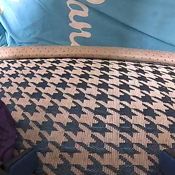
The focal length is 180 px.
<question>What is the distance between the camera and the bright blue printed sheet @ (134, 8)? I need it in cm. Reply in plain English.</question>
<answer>The distance between the lens and the bright blue printed sheet @ (134, 8) is 29.6 centimeters.</answer>
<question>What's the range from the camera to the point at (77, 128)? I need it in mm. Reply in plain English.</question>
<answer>Along the camera's viewing axis, the point at (77, 128) is 168 millimeters out.</answer>
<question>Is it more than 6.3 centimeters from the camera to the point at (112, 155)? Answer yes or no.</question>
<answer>yes</answer>
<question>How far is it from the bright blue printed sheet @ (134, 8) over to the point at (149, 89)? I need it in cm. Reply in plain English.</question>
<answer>The point at (149, 89) lies at a distance from the bright blue printed sheet @ (134, 8) of about 15.9 centimeters.</answer>
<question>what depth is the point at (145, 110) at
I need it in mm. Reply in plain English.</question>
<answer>The z-distance from the camera to the point at (145, 110) is 187 millimeters.</answer>
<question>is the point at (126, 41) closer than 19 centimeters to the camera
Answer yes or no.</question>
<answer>no</answer>
